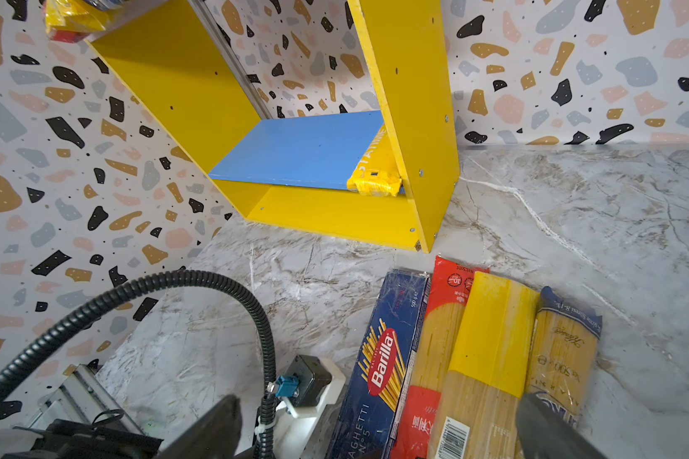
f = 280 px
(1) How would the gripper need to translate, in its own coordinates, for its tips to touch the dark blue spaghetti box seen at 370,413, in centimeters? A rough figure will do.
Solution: 1 cm left, 23 cm down and 16 cm forward in the gripper frame.
